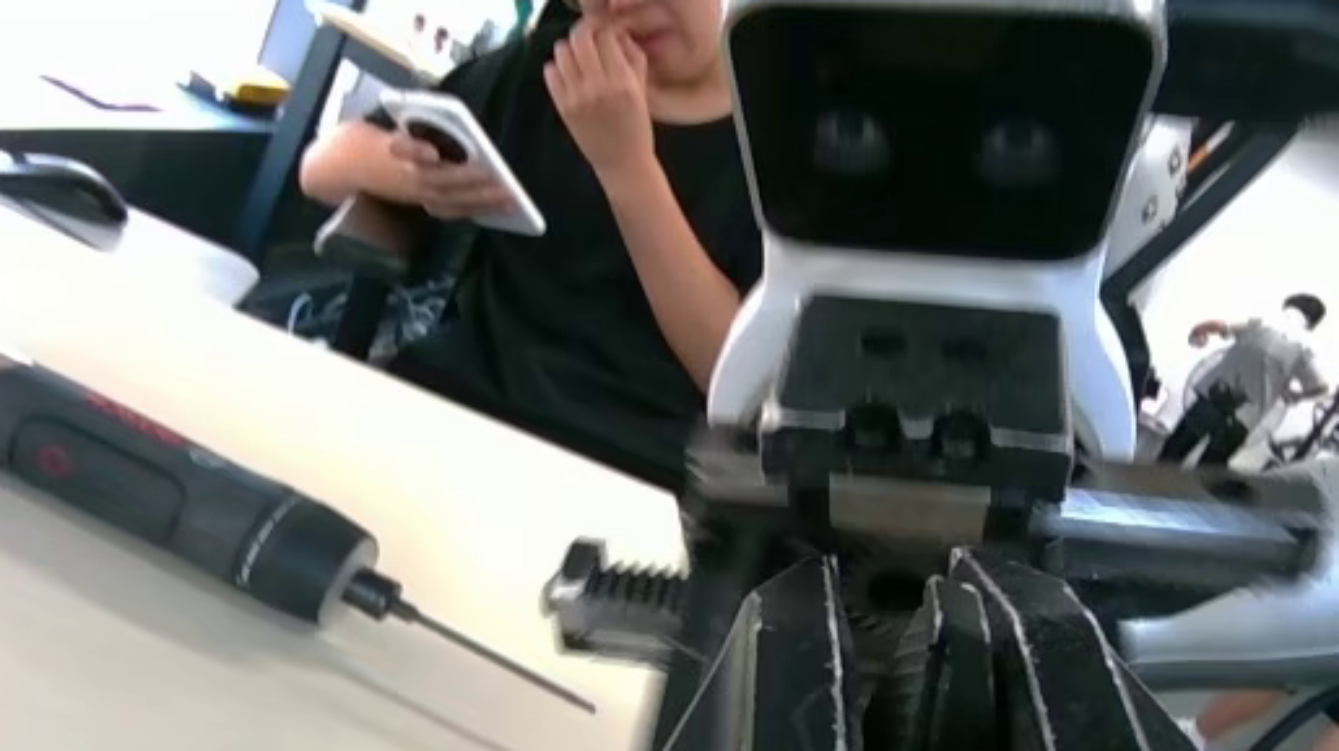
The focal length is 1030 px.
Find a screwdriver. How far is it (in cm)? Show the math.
Pixel: (66, 437)
Edges: (254, 596), (304, 496)
Apparent size = sqrt((304 - 254)^2 + (596 - 496)^2) = 112 px
Real size ≈ 3.6 cm
Distance = focal length * real size / apparent size = 1030 * 3.6 / 112 = 33.1 cm
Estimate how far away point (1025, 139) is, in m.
0.104
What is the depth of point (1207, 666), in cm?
28.3
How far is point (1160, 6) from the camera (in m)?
0.095
